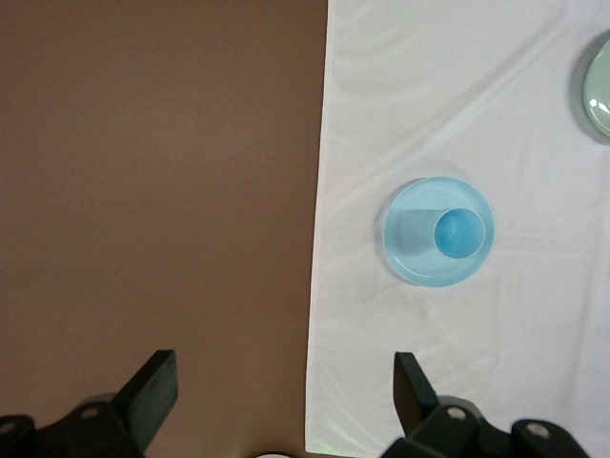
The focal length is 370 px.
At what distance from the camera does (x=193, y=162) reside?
610mm

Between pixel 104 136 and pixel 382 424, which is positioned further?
pixel 382 424

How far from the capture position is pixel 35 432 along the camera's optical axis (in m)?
0.103

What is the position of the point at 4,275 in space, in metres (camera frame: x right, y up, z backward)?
(-0.530, -0.074, -0.640)

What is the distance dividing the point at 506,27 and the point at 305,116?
0.344 meters

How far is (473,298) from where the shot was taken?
64.0 cm

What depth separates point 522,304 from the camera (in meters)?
0.642

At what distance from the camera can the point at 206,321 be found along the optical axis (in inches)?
25.59

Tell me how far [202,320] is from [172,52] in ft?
1.468

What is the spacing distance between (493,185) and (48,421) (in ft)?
2.962

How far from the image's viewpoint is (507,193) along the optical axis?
2.013ft

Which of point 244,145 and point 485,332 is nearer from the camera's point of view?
point 244,145

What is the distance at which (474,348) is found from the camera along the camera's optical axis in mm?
653

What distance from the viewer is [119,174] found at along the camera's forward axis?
2.012 feet

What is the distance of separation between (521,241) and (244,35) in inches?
22.43

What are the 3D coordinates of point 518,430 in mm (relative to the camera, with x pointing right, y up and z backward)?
(55, -52, -96)

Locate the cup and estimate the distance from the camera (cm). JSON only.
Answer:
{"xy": [459, 235], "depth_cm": 57.4}
